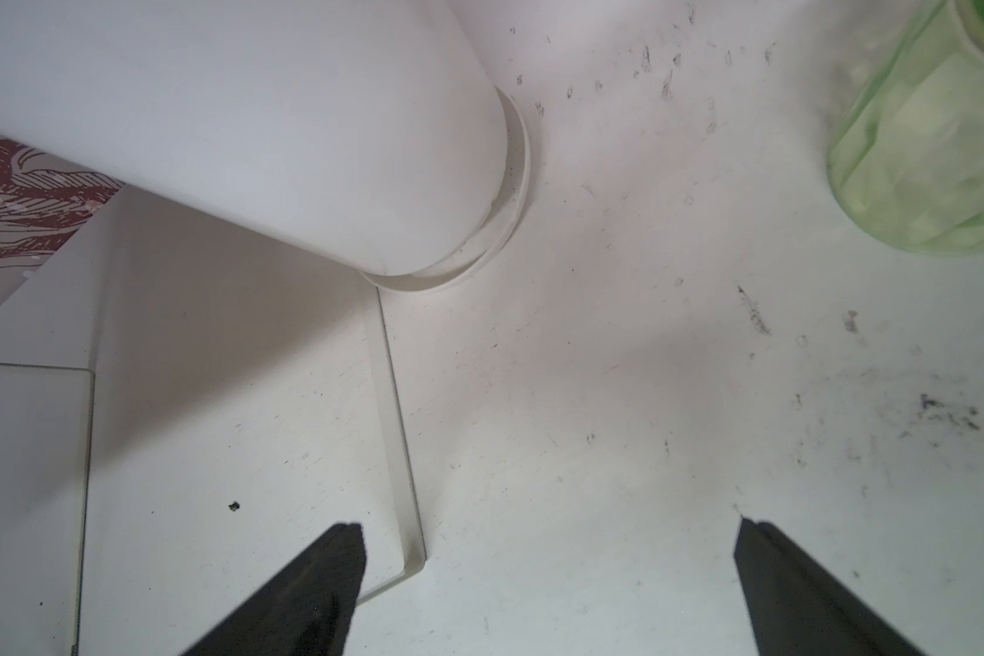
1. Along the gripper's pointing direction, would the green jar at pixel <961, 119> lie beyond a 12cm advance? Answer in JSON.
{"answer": false}
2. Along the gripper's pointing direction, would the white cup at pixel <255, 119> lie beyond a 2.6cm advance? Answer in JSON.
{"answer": true}
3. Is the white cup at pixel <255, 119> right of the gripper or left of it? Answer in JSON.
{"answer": "left"}
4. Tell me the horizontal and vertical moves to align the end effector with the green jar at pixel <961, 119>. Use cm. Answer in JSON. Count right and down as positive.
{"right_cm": 10.8, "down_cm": -8.4}
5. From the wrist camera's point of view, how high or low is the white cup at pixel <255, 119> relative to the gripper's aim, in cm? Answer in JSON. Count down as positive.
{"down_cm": -8.5}
